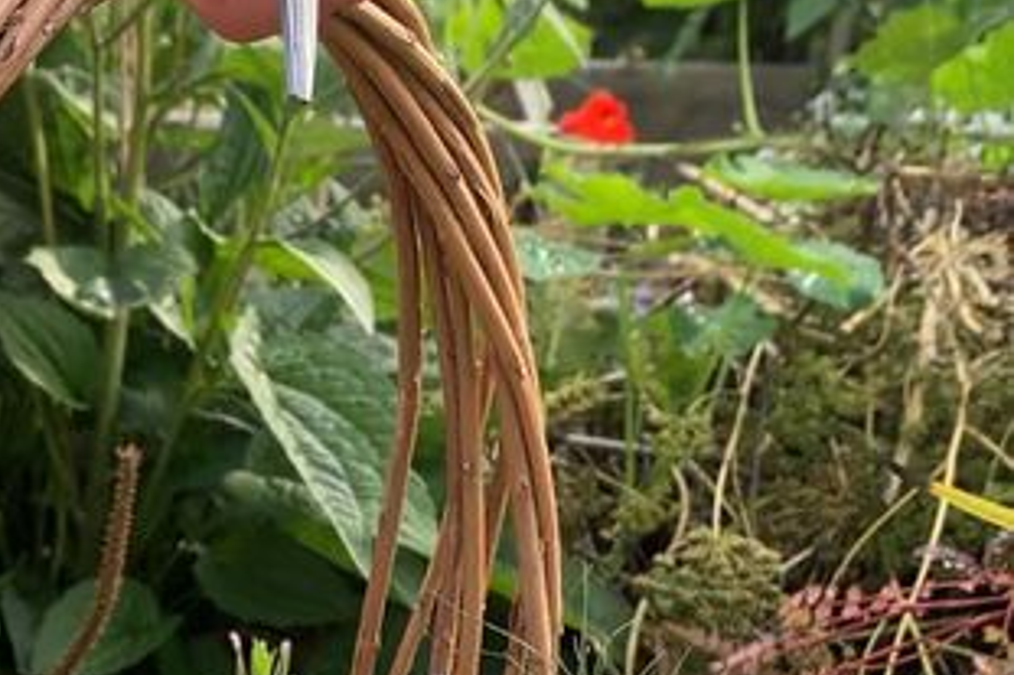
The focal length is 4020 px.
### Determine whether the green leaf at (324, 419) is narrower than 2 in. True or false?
False

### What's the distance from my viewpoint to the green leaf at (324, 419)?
Close to 194.4 cm.

